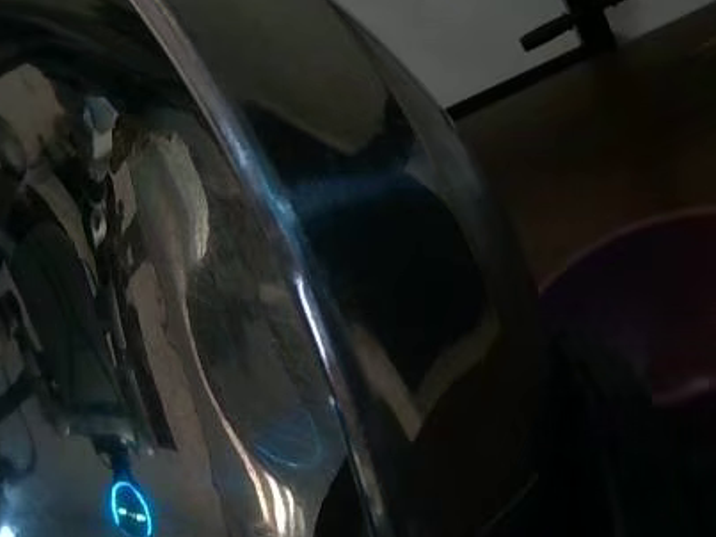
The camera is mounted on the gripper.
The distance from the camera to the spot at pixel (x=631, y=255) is 27.0 cm.
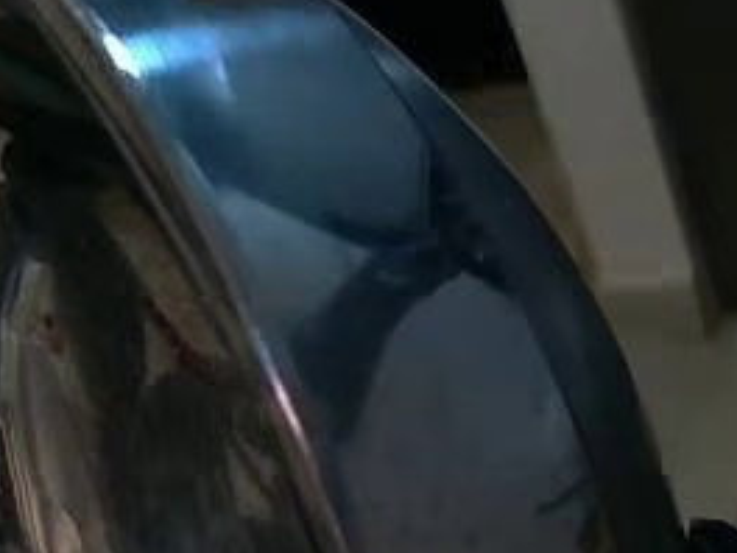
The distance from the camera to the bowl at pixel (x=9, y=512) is 16.2 cm.
